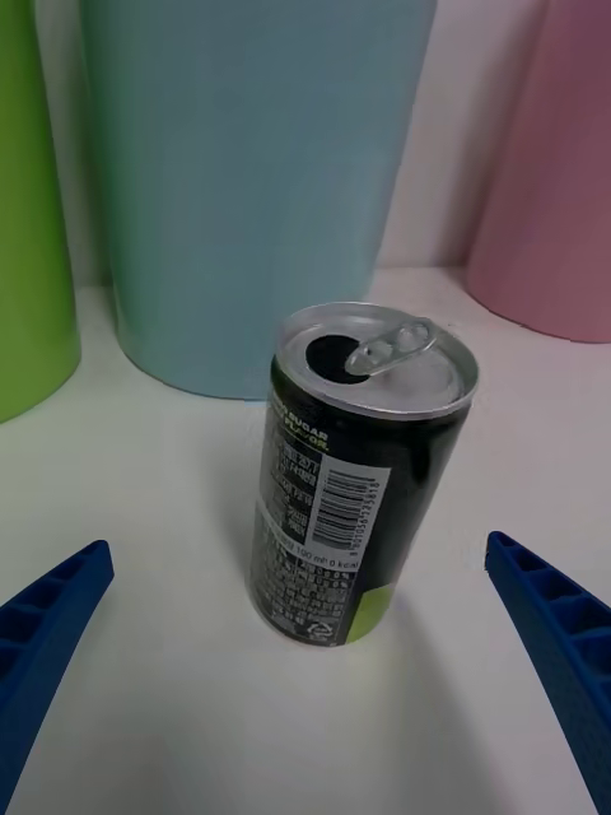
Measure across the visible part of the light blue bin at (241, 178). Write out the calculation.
Real span ≈ 14.0 cm
Edge pixels: (103, 201), (390, 201)
Span in pixels = 390 - 103 = 287 px
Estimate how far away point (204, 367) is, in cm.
26.1
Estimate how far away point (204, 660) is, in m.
0.159
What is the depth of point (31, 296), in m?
0.223
